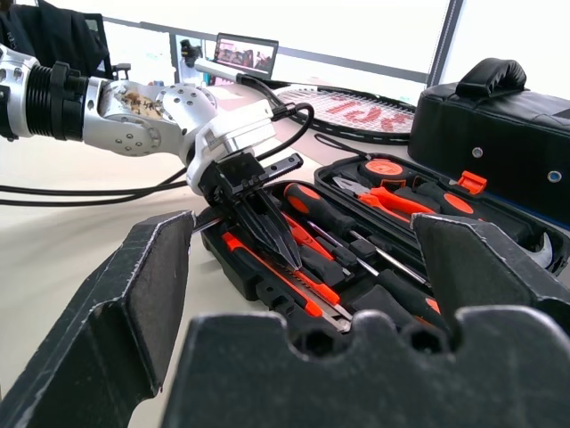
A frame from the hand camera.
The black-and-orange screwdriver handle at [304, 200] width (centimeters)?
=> 2.3 cm
